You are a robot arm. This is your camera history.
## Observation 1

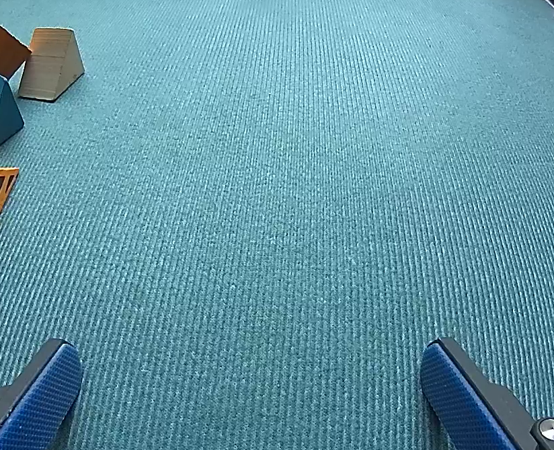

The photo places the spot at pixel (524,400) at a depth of 11 centimetres.
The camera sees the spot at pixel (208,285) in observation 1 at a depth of 13 centimetres.
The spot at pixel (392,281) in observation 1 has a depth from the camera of 13 centimetres.
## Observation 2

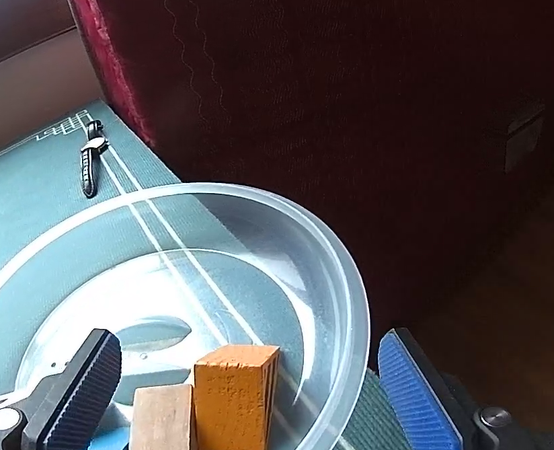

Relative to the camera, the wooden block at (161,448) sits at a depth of 15 centimetres.
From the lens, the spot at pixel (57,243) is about 25 centimetres away.
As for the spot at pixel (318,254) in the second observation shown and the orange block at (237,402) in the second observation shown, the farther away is the spot at pixel (318,254) in the second observation shown.
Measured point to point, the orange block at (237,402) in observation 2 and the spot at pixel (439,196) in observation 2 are 73 centimetres apart.
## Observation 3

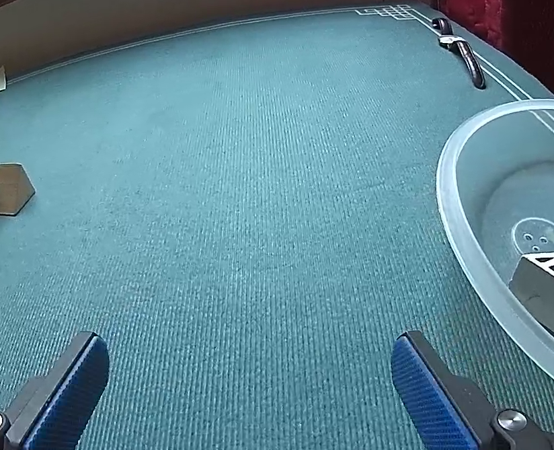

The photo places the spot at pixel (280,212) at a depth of 23 centimetres.
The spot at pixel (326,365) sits 16 centimetres from the camera.
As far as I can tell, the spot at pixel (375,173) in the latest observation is 25 centimetres from the camera.
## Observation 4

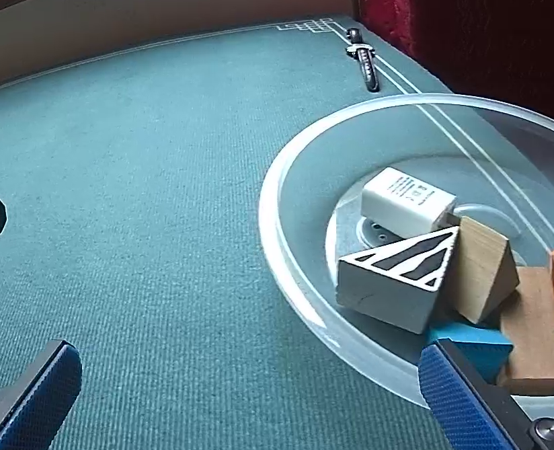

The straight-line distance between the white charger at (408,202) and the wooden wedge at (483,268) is 5 centimetres.
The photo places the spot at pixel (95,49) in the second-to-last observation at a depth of 54 centimetres.
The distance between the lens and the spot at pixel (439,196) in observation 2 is 79 centimetres.
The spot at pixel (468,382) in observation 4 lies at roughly 9 centimetres from the camera.
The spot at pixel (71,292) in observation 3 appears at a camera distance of 20 centimetres.
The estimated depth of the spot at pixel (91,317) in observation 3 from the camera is 19 centimetres.
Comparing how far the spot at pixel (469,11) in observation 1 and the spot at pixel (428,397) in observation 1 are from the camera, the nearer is the spot at pixel (428,397) in observation 1.
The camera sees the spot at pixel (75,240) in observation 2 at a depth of 26 centimetres.
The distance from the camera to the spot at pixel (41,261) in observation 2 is 24 centimetres.
